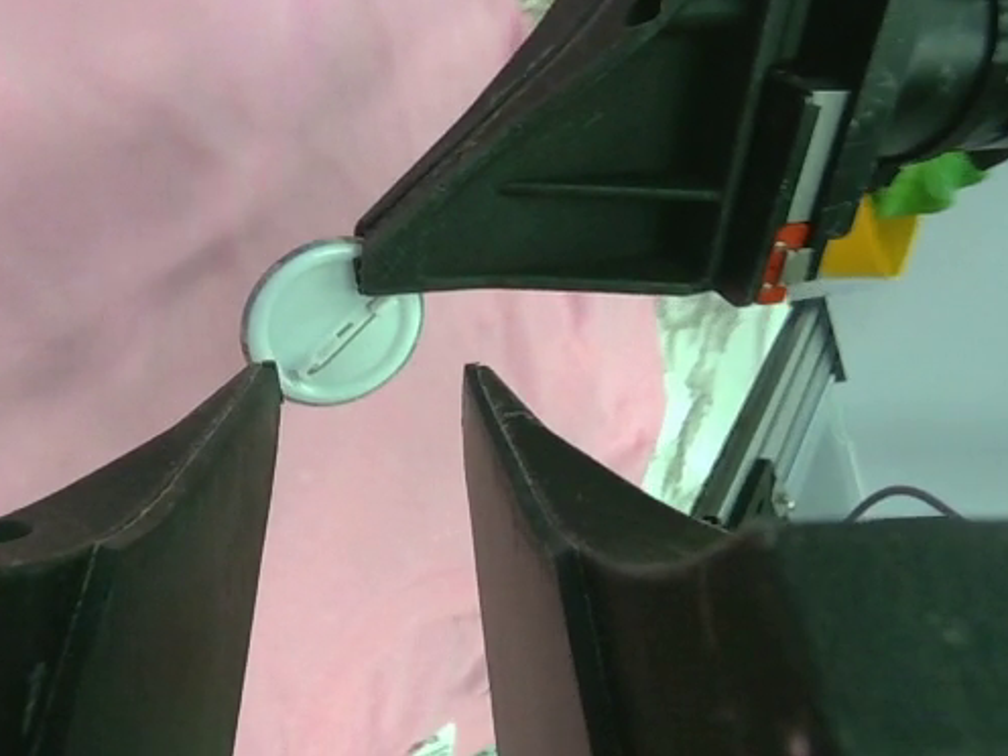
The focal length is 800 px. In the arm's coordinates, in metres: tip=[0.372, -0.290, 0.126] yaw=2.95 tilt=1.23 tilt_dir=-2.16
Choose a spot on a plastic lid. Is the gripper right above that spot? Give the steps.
Plastic lid: at (340, 342)
Where the gripper would land: (94, 395)
Offset right in the image ≈ 0.021 m
Offset up in the image ≈ 0.011 m
Image right, in the arm's axes = (cos(yaw), sin(yaw)) = (cos(2.95), sin(2.95)) = (-0.982, 0.190)
Image up, in the arm's axes = (-sin(yaw), cos(yaw)) = (-0.190, -0.982)
Move = offset right * image right + offset up * image up = 0.021 * (-0.982, 0.190) + 0.011 * (-0.190, -0.982) = (-0.023, -0.007) m
Goal = tip + move = (0.372, -0.290) + (-0.023, -0.007) = (0.349, -0.297) m
Distance to move = sqrt((-0.023)^2 + (-0.007)^2) = 0.024 m
Lined up (within 0.02 m)? 0.024 >= 0.02, so no
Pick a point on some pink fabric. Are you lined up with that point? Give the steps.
Pink fabric: at (96, 43)
Where the gripper would land: (94, 395)
Offset right in the image ≈ -0.008 m
Offset up in the image ≈ 0.101 m
Image right, in the arm's axes = (cos(yaw), sin(yaw)) = (cos(2.95), sin(2.95)) = (-0.982, 0.190)
Image up, in the arm's axes = (-sin(yaw), cos(yaw)) = (-0.190, -0.982)
Move = offset right * image right + offset up * image up = -0.008 * (-0.982, 0.190) + 0.101 * (-0.190, -0.982) = (-0.011, -0.101) m
Goal = tip + move = (0.372, -0.290) + (-0.011, -0.101) = (0.361, -0.391) m
Distance to move = sqrt((-0.011)^2 + (-0.101)^2) = 0.102 m
Lined up (within 0.02 m)? 0.102 >= 0.02, so no
